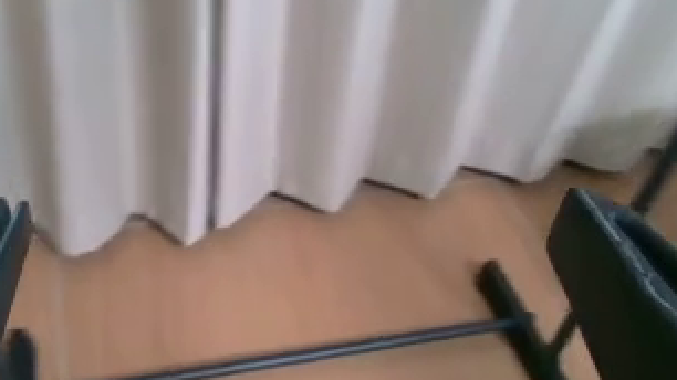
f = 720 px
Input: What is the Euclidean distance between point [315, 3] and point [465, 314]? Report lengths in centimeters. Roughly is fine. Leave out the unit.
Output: 55
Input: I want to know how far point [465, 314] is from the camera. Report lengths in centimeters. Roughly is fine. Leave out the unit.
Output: 121
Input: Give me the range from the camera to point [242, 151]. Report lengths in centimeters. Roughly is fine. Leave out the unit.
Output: 115
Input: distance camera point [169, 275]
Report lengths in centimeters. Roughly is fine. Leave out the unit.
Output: 118
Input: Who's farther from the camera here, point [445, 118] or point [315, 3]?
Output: point [445, 118]
